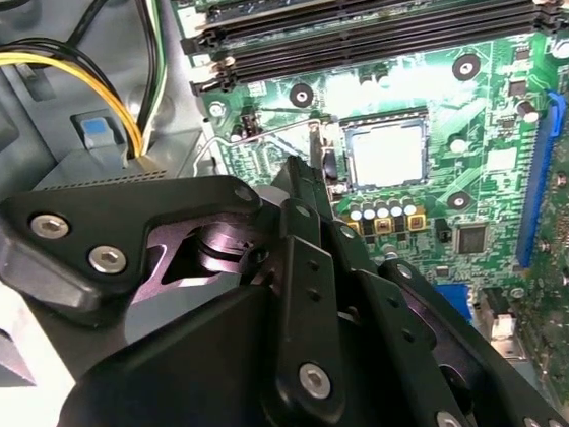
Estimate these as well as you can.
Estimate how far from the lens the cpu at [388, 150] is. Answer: about 8.0 inches
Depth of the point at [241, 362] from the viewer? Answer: about 2.7 inches
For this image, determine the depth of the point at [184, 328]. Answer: about 2.7 inches
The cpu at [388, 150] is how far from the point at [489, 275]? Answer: about 4.7 inches
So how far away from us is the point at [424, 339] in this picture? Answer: about 3.5 inches
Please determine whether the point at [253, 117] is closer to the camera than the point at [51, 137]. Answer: yes
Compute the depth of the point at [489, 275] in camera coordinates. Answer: about 10.2 inches
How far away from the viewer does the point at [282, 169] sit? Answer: about 6.3 inches
